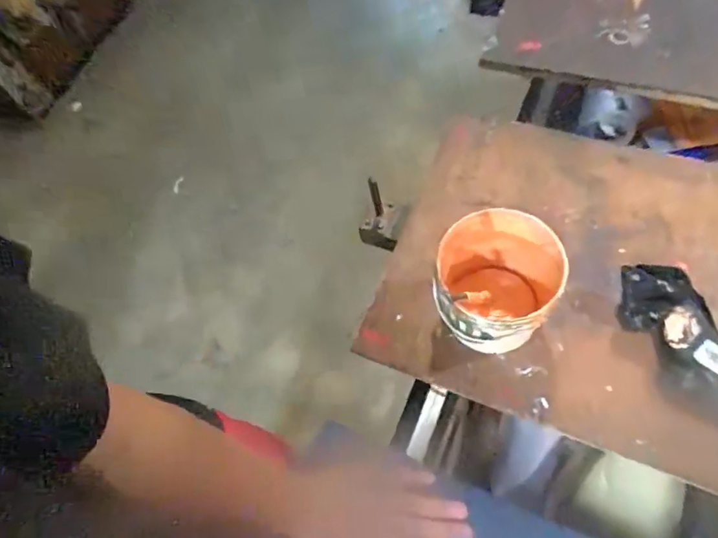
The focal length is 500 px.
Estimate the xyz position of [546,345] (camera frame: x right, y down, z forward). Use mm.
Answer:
(213, 87, 570)

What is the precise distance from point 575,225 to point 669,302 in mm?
147

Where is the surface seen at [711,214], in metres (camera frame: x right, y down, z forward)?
(0.427, -0.066, 0.610)

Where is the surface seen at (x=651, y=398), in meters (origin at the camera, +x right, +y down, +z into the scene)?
(0.310, 0.137, 0.533)

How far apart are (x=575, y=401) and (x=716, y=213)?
29.6 cm

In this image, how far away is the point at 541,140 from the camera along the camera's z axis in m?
0.69

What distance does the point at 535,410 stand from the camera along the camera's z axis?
545 millimetres

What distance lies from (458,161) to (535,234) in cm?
25.8

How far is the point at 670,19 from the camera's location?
2.625ft

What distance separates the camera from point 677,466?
502 mm

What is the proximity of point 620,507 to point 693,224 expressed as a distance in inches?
26.10

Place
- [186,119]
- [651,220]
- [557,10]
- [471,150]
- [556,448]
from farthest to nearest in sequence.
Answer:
[186,119] → [556,448] → [557,10] → [471,150] → [651,220]

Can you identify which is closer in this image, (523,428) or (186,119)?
(523,428)

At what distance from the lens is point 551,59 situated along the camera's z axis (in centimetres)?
80.6

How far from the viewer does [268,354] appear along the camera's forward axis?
64.36 inches

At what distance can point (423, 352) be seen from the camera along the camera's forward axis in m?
0.59

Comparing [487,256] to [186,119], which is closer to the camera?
[487,256]

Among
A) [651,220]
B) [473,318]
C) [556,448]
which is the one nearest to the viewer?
[473,318]

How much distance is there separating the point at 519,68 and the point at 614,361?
47.8 centimetres

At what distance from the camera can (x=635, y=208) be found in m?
0.63

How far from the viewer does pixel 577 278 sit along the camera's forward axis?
0.61m

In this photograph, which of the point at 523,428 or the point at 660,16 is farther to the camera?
the point at 523,428

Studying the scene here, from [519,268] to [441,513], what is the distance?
0.29 metres
